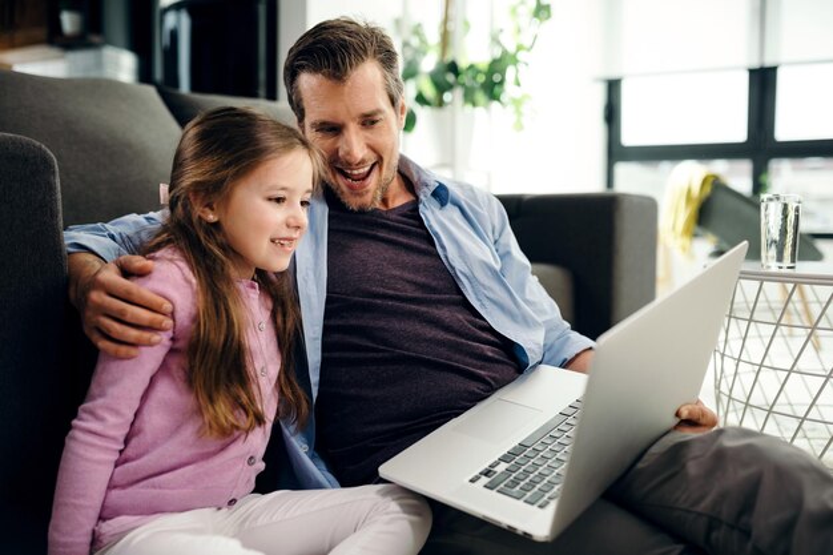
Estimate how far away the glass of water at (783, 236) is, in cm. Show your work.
Edges: (780, 193), (778, 270)
Real size ≈ 14.9 cm
Size in the image = √((780 - 778)² + (270 - 193)²) = 77 px
Focal length ≈ 690 px
Distance from the camera = focal length × real size / size in the image = 690 × 14.9 / 77 = 133.5 cm
